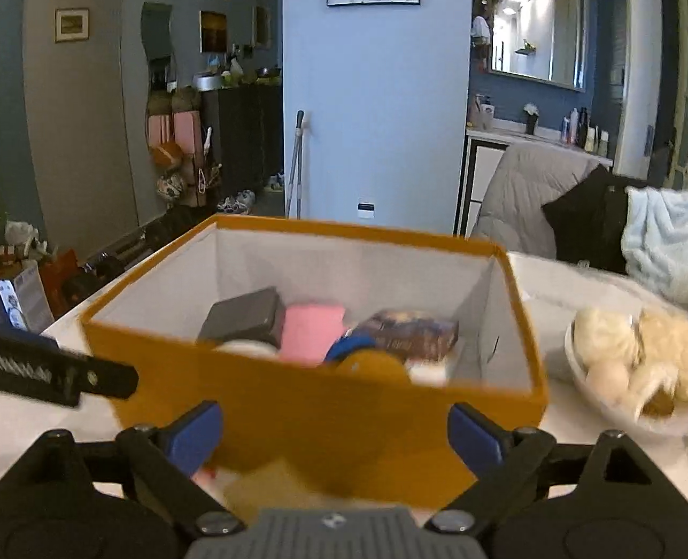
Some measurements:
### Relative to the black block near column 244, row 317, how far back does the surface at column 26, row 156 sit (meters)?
1.20 metres

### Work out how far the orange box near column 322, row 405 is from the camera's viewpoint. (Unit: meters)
0.20 metres

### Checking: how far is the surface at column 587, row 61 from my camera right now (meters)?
1.84 metres

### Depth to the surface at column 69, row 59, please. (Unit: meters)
1.65 metres

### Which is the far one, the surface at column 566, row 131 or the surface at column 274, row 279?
the surface at column 566, row 131

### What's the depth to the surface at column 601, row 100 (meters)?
1.76 metres

